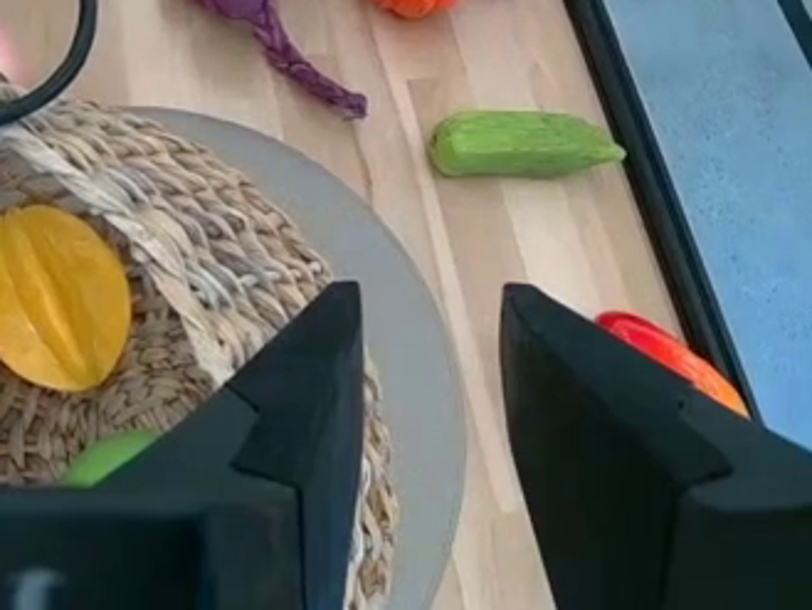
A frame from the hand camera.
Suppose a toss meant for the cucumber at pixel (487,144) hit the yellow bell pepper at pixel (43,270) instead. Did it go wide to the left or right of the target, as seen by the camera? Left
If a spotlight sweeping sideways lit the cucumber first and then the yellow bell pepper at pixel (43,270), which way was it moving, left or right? Left
